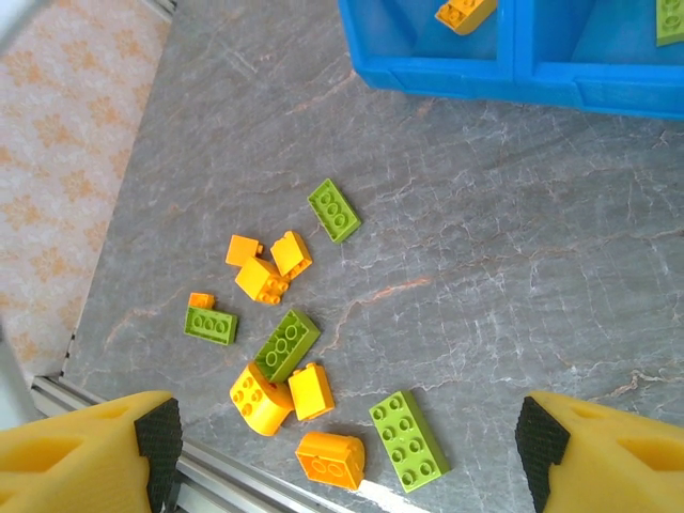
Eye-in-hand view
- Which side edge, right or left, could the blue bin at [578, 53] reach with the shorter sideways trip?
(A) left
(B) right
- (B)
- From the camera's view, which way, right or left, would the gripper need to slide to meet the green brick at [417, 456]?
(A) left
(B) right
- (B)
- Scanning this photo from bottom to top, which of the green lego at [295, 333] or the orange lego at [331, 459] do you reach last?
(A) the green lego
(B) the orange lego
- (A)
- If this image were rotated 180 degrees, which side of the gripper would the green lego at [295, 333] be on, left or right?
(A) left
(B) right
- (B)
